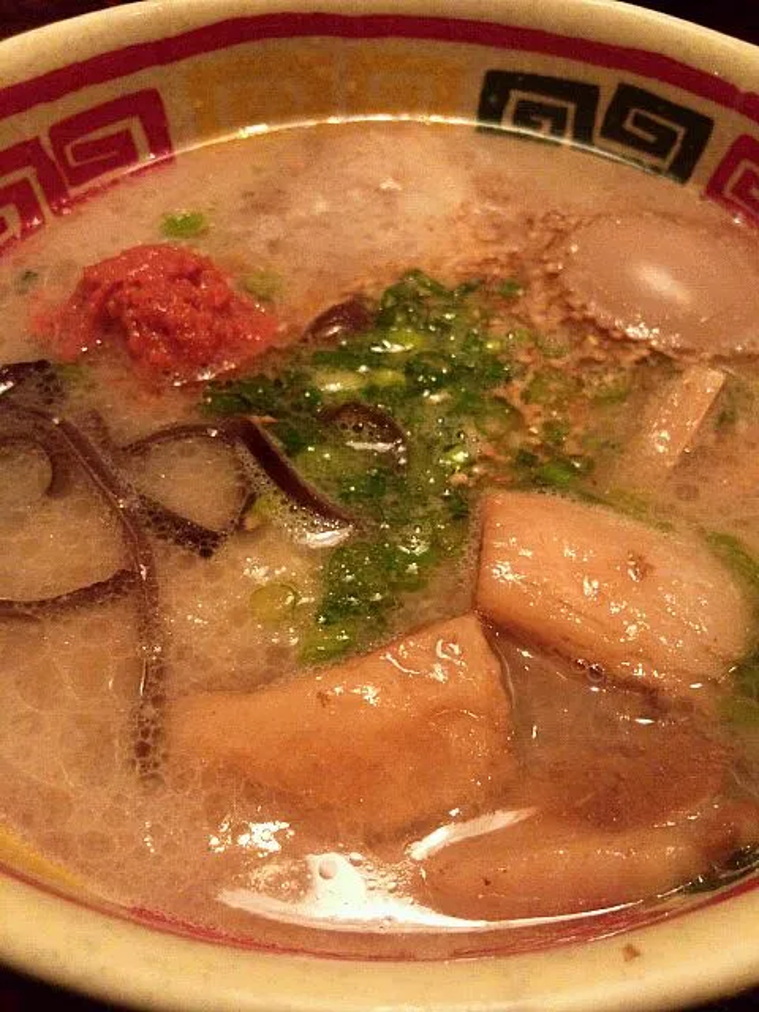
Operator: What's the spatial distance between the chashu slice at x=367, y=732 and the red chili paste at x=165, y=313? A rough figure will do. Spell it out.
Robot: Eleven centimetres.
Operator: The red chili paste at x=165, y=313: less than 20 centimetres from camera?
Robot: No.
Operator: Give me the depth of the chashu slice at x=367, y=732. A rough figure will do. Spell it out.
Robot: Twenty-six centimetres.
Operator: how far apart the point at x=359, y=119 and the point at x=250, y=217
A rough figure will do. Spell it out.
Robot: Five centimetres.
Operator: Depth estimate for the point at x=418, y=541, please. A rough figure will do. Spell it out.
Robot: Thirty centimetres.
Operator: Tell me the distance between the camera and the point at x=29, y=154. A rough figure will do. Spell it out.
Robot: Thirty-six centimetres.
